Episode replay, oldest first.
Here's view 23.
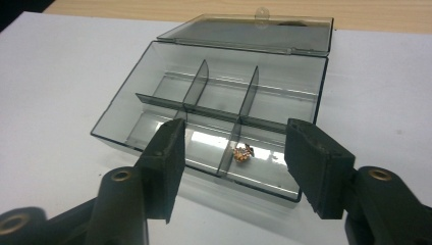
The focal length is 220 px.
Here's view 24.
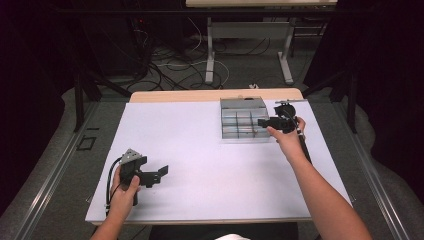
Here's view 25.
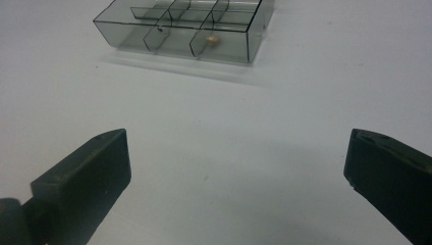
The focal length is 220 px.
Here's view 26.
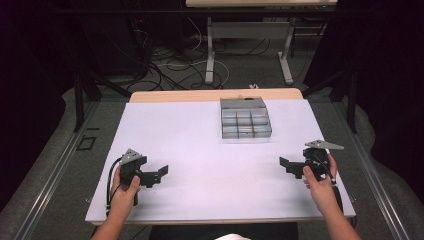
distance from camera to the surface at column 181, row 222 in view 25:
154 millimetres
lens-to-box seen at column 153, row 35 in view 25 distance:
233 millimetres
